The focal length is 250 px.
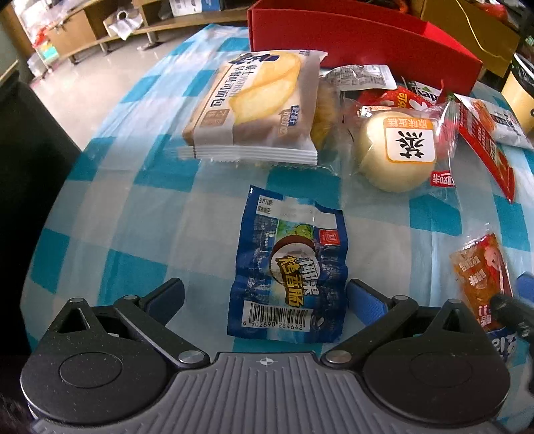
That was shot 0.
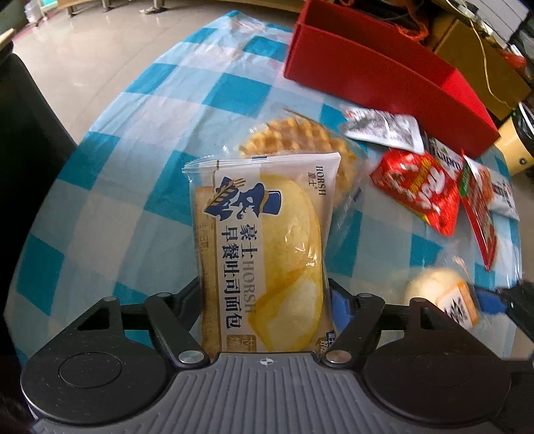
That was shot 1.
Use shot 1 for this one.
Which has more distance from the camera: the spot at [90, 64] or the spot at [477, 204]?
the spot at [90, 64]
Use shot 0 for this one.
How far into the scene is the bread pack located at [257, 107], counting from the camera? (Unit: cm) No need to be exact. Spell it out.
fifteen centimetres
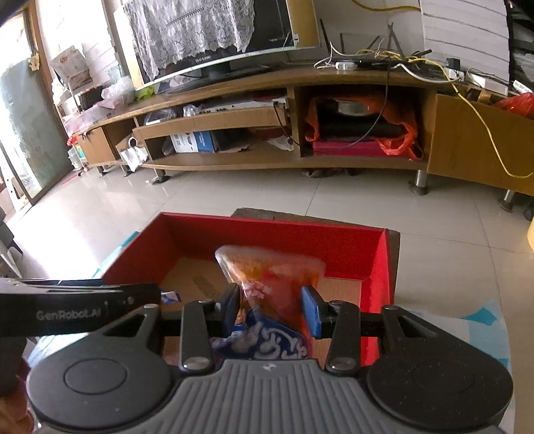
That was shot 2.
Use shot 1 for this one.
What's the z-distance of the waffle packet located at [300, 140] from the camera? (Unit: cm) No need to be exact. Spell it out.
eighteen centimetres
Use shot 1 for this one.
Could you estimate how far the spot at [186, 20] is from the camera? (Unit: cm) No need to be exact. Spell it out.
sixty-eight centimetres
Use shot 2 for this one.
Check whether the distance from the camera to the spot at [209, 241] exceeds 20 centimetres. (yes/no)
yes
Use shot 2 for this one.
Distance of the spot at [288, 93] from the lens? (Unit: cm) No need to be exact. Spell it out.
sixty-two centimetres
